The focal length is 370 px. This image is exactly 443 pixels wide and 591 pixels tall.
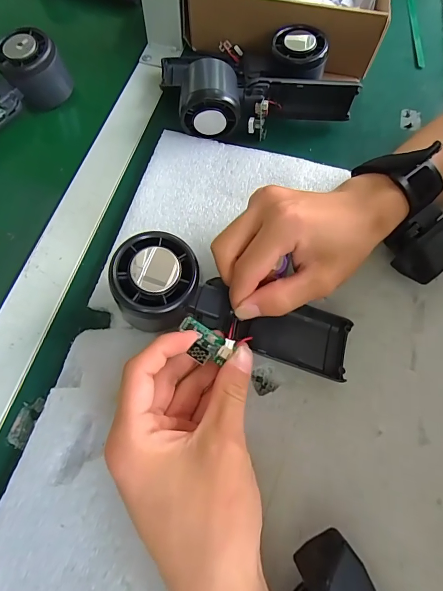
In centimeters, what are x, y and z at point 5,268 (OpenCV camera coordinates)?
(-17.4, -2.4, 29.5)

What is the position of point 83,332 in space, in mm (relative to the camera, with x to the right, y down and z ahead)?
(-98, 23, 270)

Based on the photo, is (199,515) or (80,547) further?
(80,547)

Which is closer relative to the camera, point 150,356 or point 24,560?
point 150,356

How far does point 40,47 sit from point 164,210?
0.19 metres

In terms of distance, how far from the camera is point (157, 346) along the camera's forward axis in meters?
0.21

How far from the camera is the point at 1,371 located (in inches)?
10.64

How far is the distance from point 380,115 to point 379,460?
31.5 centimetres

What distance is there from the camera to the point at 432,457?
0.26 metres

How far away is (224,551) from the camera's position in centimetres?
17.8

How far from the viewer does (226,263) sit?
22.8 centimetres

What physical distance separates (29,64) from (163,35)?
0.14 meters

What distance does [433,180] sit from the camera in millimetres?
252

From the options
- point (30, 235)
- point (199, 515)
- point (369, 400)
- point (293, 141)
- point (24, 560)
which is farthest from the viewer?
point (293, 141)

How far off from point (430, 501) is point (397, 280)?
0.463 ft

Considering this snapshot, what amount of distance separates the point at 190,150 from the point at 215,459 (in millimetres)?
246

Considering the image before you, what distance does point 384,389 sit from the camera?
272 mm

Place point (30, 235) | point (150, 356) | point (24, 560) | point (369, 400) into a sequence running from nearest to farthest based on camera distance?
point (150, 356)
point (24, 560)
point (369, 400)
point (30, 235)

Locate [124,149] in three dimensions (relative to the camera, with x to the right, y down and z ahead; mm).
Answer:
(-92, -140, 327)

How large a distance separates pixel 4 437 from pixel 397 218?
0.976 feet

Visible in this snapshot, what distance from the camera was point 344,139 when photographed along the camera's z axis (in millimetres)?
348

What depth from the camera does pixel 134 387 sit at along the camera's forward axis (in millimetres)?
201

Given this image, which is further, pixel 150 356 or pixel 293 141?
pixel 293 141
